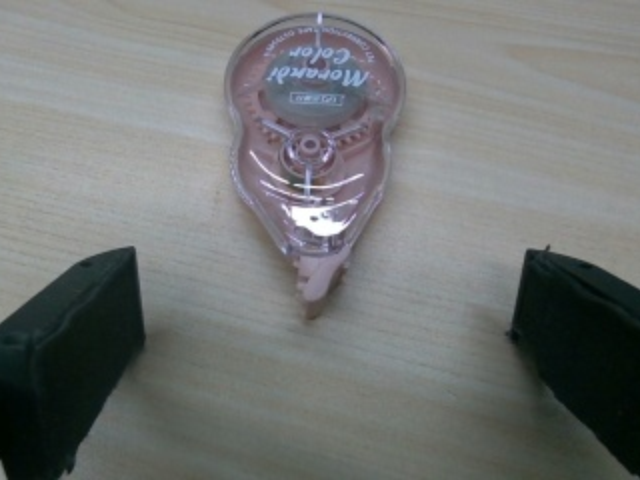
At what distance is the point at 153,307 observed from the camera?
102mm

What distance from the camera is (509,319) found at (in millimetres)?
106

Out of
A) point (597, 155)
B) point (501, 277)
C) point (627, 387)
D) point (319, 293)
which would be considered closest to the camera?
point (627, 387)

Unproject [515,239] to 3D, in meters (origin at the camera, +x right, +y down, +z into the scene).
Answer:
(0.051, 0.000, 0.117)

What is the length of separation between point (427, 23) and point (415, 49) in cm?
1.6

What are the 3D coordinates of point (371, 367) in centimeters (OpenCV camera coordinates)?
(1.1, 2.9, 9.9)

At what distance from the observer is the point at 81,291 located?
0.065 metres

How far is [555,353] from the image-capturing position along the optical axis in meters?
0.080

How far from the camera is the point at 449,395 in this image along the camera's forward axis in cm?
9.7

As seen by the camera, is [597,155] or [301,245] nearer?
[301,245]

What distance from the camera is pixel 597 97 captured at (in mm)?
143

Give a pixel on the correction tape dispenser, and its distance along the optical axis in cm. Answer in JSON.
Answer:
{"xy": [313, 151], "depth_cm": 10.8}

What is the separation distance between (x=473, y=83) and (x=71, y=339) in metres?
0.136

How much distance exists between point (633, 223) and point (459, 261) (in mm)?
50

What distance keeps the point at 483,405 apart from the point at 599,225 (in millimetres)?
60

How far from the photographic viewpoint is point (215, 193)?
118mm

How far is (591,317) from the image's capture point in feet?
0.233

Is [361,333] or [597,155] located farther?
[597,155]
